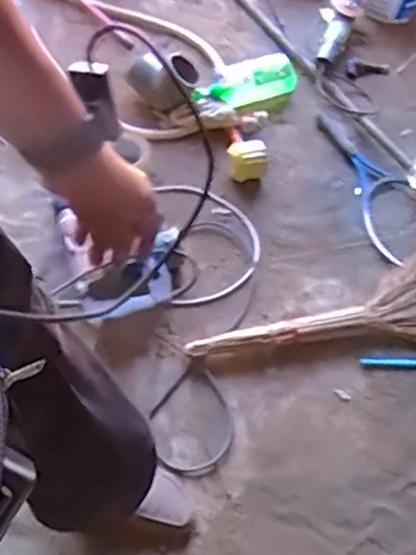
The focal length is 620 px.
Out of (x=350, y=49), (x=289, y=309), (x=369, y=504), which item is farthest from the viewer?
(x=350, y=49)

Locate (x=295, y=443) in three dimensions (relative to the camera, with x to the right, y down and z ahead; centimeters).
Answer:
(17.0, 31.5, 118.9)

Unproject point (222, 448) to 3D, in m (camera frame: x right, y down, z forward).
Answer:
(0.030, 0.322, 1.192)

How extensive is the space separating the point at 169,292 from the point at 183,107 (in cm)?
50.5

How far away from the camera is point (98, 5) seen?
1.72m

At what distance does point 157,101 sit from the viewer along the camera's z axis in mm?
1540

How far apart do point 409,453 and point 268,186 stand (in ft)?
2.19

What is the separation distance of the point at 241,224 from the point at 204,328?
0.28m

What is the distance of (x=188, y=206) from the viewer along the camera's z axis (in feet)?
4.85

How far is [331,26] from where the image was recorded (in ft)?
5.55

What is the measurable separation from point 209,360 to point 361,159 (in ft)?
2.13

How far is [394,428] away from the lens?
120.0 cm

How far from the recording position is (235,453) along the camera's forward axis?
1.19 meters

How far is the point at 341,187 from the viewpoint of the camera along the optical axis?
150.2cm

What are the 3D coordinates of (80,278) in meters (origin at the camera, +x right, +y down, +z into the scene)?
(-0.250, -0.001, 1.258)

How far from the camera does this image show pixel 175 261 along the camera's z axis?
129.0cm

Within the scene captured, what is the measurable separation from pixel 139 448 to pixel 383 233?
0.89 m

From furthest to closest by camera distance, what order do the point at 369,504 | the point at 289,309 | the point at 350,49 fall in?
the point at 350,49 → the point at 289,309 → the point at 369,504

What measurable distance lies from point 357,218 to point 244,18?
0.74 m

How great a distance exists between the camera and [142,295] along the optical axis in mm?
1243

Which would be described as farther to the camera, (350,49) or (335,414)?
(350,49)

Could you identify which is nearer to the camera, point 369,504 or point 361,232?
point 369,504

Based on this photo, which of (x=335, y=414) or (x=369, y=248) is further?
(x=369, y=248)
